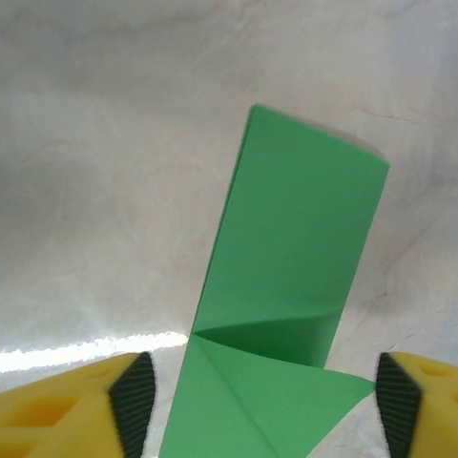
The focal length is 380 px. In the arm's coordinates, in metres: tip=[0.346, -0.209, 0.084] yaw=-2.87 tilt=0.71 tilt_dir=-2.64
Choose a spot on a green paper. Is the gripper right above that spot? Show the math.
Green paper: pixel (257, 395)
Where the gripper would land: (151, 284)
Offset right in the picture ~ 0.050 m
Offset up in the picture ~ -0.078 m
Picture right, in the arm's axes = (cos(yaw), sin(yaw)) = (cos(-2.87), sin(-2.87)) = (-0.963, -0.268)
Picture up, in the arm's axes = (-sin(yaw), cos(yaw)) = (0.268, -0.963)
Move = offset right * picture right + offset up * picture up = 0.050 * (-0.963, -0.268) + (-0.078) * (0.268, -0.963) = (-0.069, 0.062) m
New position = tip + move = (0.346, -0.209) + (-0.069, 0.062) = (0.277, -0.147) m
Distance to move = sqrt((-0.069)**2 + 0.062**2) = 0.093 m
Lined up (within 0.02 m)? 0.093 >= 0.02, so no
